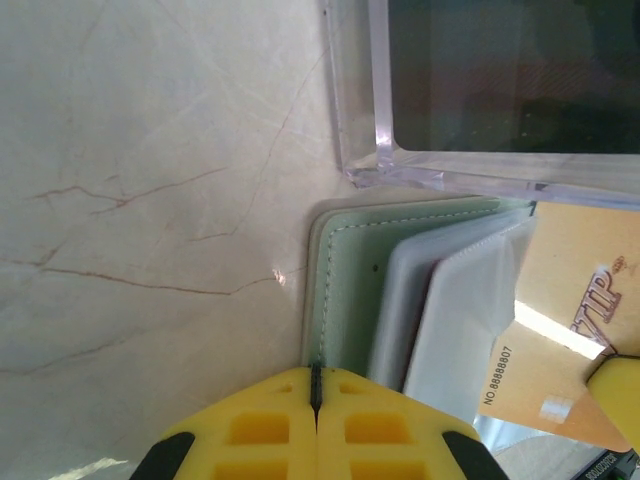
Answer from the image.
What's the distance between the gripper's fingertips and the yellow-orange card near 565,301? 8.2 cm
